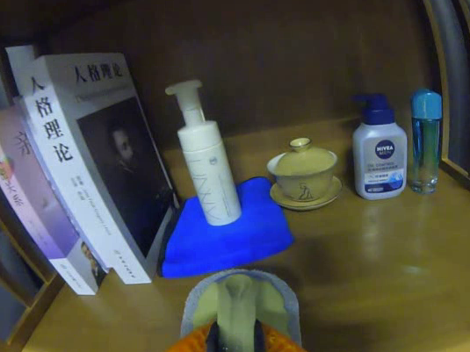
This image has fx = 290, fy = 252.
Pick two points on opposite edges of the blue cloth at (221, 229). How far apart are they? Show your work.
Real span ≈ 13.5 cm
Opposite edges: (166, 247), (282, 210)
Span in the image = √((282 - 166)² + (247 - 210)²) = 122 px
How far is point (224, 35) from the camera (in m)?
0.292
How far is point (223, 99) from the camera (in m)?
0.346
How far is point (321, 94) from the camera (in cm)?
33.0
